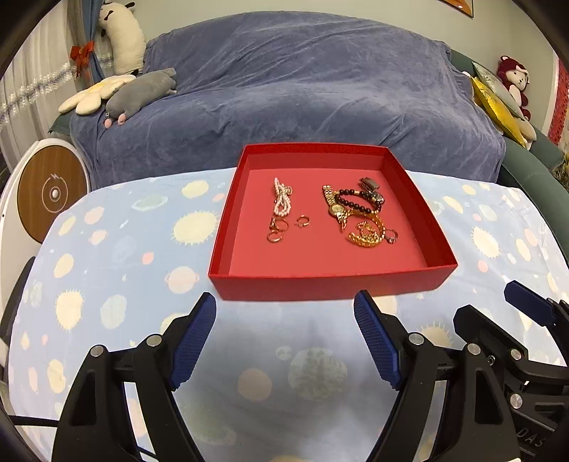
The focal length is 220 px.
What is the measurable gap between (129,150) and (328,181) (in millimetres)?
906

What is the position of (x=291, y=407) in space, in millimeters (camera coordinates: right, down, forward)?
(5, 140, 145)

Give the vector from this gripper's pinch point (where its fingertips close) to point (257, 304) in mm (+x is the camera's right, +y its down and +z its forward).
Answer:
(-28, 30, 79)

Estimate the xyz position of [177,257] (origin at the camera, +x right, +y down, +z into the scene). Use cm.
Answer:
(-13.3, 2.3, 24.7)

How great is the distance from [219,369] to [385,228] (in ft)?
0.83

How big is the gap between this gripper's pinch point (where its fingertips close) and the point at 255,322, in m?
0.09

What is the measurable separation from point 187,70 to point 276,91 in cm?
71.0

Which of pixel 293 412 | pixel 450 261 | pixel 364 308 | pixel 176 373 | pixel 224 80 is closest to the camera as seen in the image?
pixel 176 373

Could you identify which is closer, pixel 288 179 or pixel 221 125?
pixel 288 179

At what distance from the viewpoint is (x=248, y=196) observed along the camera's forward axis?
316 millimetres

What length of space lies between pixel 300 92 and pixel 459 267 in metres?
0.80

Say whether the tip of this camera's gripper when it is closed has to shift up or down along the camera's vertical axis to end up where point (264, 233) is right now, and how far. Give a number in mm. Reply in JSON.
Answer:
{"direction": "up", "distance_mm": 41}

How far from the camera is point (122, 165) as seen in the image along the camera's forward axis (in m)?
0.77

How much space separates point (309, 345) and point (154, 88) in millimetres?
1256

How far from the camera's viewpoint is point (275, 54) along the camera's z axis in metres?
0.82

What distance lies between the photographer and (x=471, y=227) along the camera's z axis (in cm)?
27.2

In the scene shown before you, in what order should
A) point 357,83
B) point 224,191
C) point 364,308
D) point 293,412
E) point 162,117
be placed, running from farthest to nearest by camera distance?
1. point 357,83
2. point 162,117
3. point 224,191
4. point 293,412
5. point 364,308

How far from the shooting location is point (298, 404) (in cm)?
14.6

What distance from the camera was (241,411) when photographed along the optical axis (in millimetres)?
142

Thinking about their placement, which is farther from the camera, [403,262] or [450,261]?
[403,262]

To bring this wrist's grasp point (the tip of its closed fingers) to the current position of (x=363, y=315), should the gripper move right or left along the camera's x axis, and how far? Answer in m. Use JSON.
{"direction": "right", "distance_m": 0.040}

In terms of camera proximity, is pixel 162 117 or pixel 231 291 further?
pixel 162 117

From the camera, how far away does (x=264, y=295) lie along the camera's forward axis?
201 millimetres

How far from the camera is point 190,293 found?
21.6cm

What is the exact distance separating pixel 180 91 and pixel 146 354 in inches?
52.09

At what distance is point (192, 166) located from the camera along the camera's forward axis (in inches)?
31.79

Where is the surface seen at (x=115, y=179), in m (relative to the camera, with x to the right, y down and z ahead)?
(-0.828, -0.289, 0.805)
